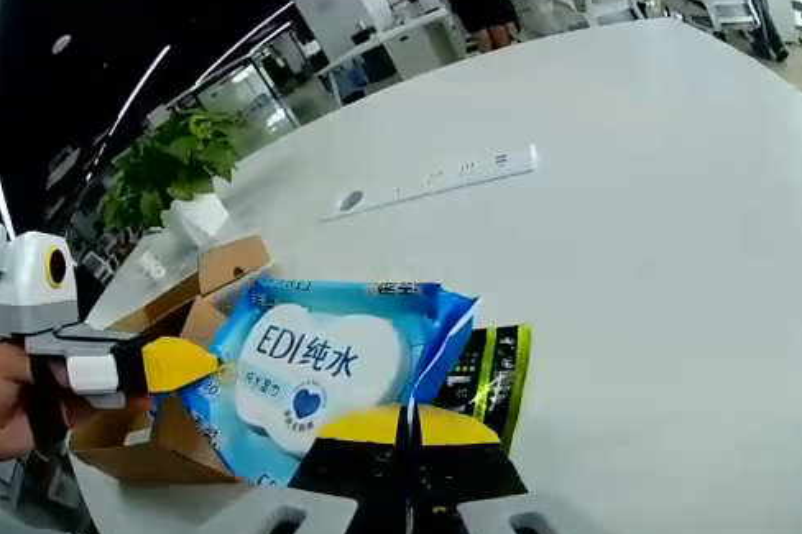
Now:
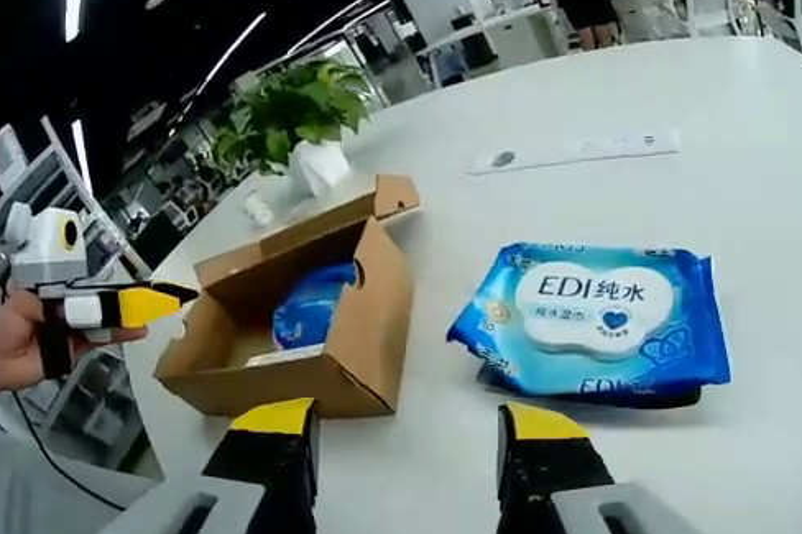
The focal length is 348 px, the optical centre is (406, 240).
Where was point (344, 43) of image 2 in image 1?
[251, 67]
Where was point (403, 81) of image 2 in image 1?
[311, 100]
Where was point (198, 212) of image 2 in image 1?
[118, 260]
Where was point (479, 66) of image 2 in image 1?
[381, 79]
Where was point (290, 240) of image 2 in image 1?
[161, 308]
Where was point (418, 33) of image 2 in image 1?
[321, 51]
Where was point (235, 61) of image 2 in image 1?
[145, 97]
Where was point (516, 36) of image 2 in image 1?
[413, 46]
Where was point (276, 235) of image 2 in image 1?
[157, 301]
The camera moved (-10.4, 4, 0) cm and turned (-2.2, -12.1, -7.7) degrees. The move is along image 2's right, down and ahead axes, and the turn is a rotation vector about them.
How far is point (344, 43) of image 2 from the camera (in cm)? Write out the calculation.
In image 1: (251, 67)
Lens distortion: too large to triangulate
Estimated depth ≈ 547.2 cm
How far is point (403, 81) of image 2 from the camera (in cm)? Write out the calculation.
In image 1: (311, 100)
Lens distortion: too large to triangulate
Estimated depth ≈ 534.2 cm
